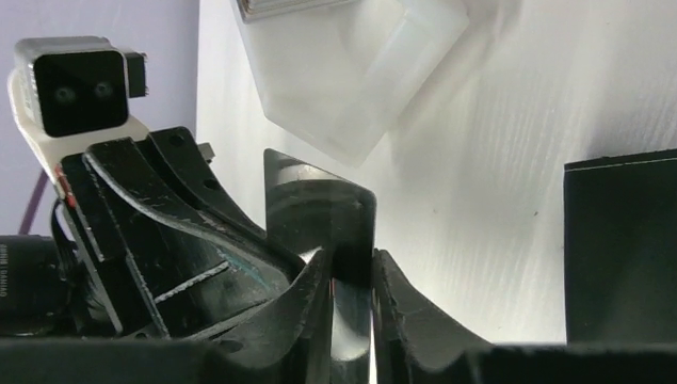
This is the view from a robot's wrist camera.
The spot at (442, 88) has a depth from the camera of 27 centimetres.
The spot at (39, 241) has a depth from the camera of 28 centimetres.
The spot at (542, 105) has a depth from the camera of 21 centimetres.
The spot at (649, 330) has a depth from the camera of 16 centimetres.
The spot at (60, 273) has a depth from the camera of 27 centimetres.
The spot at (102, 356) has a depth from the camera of 3 centimetres.
